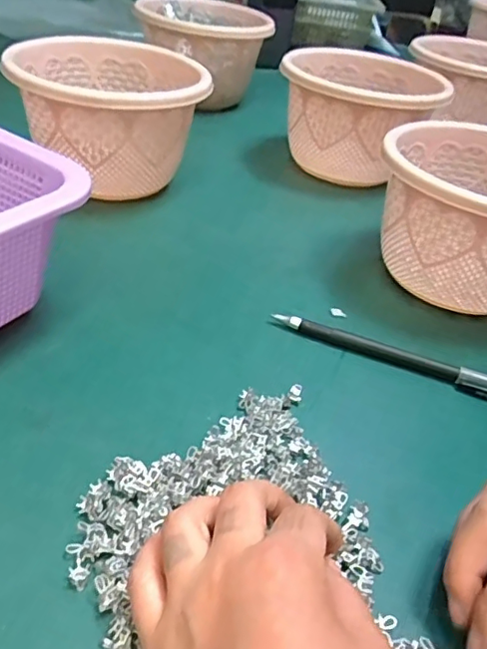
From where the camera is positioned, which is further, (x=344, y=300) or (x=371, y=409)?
(x=344, y=300)

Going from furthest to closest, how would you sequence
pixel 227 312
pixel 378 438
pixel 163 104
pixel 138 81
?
pixel 138 81 → pixel 163 104 → pixel 227 312 → pixel 378 438

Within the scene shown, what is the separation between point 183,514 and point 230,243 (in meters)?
0.27

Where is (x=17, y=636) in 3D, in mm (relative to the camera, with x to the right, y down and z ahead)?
(-79, 109, 186)

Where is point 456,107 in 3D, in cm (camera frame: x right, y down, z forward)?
(22.0, -22.3, 62.9)

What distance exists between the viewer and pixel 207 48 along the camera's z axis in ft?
1.99

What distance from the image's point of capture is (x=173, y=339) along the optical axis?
332mm

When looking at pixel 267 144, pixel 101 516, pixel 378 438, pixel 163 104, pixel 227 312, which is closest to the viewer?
pixel 101 516

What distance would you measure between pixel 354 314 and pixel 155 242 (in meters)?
0.15

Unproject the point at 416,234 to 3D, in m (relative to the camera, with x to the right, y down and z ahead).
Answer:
(0.107, -0.055, 0.369)

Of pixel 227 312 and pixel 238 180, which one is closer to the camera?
pixel 227 312

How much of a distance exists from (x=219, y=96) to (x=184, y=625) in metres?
0.59

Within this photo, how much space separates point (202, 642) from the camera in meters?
0.15

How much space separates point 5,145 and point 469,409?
0.958 feet

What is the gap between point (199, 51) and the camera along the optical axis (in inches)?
23.77

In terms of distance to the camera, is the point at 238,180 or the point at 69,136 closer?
the point at 69,136

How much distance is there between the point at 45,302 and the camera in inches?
13.06

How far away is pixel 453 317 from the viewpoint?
39.3 centimetres

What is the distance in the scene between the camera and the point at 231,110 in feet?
2.20

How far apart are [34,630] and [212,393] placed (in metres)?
0.14

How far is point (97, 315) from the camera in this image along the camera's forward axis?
33.5cm

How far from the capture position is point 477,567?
0.20 metres

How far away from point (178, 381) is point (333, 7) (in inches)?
31.48
